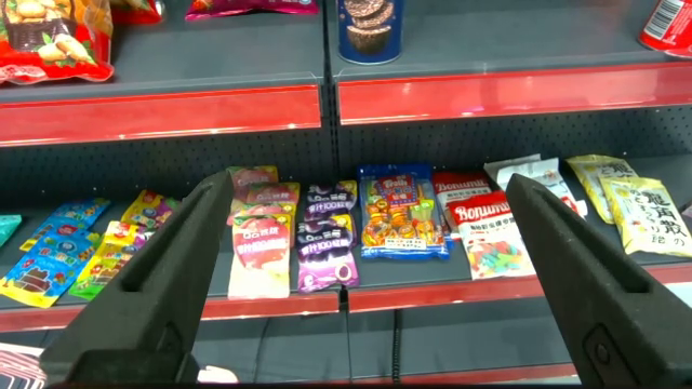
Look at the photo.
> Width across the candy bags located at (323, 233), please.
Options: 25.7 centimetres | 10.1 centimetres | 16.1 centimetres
10.1 centimetres
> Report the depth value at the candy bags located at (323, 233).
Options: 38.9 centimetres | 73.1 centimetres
73.1 centimetres
